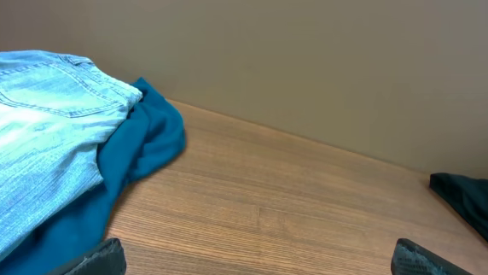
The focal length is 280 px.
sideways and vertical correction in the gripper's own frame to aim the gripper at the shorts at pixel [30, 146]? 225 mm to the left / 39 mm down
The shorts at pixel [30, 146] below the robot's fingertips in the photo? no
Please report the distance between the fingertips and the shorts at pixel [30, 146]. approx. 287 mm
